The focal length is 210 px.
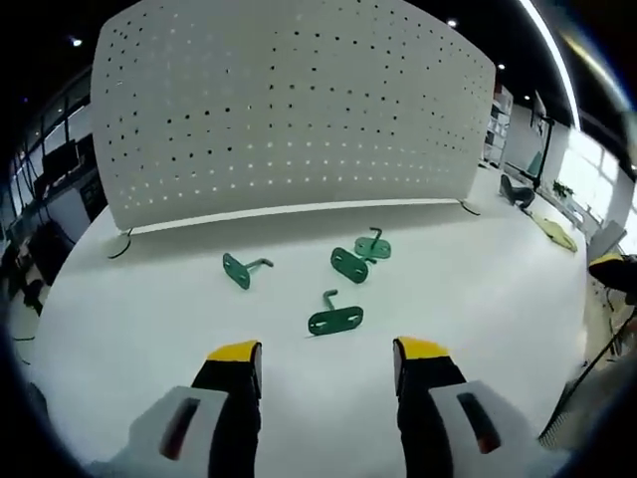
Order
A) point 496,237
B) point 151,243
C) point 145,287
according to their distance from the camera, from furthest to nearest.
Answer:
point 496,237 > point 151,243 > point 145,287

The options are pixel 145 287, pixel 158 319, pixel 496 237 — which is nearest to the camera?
pixel 158 319

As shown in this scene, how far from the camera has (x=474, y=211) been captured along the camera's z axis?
39.5 centimetres

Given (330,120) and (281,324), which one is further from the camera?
(330,120)

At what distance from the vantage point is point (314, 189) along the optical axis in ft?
0.983

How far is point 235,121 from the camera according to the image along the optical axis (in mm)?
207

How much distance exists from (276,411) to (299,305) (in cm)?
9.6

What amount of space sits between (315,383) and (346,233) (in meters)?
0.191

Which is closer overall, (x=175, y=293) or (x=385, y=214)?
(x=175, y=293)

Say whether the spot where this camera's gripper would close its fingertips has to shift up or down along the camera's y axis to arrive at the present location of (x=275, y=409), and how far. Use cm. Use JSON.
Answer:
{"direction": "down", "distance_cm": 6.0}

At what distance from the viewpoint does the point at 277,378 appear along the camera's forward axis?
0.125 metres

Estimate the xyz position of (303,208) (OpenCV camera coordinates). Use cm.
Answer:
(-3.1, -5.3, 31.2)

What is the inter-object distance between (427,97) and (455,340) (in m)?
0.340

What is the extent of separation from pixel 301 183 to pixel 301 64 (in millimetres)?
167

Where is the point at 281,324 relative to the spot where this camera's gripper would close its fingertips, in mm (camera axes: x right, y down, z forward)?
(-33, 16, 39)

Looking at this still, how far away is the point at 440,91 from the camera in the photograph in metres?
0.242

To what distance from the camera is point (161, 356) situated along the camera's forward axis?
4.58 inches

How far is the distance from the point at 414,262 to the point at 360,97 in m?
0.227

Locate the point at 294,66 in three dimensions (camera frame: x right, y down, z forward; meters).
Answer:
(-0.035, -0.211, 0.183)

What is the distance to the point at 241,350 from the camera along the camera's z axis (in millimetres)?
88

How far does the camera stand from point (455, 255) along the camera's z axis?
255mm

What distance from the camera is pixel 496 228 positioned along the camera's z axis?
0.344 m

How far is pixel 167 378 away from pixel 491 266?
403mm

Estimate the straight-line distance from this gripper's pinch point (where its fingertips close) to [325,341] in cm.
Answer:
4.0

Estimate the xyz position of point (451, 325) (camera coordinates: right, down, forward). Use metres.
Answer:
(0.124, 0.079, 0.166)

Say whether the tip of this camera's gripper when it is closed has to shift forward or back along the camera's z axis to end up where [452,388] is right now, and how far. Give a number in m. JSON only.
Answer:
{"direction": "back", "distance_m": 0.077}

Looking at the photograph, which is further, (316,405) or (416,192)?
(416,192)
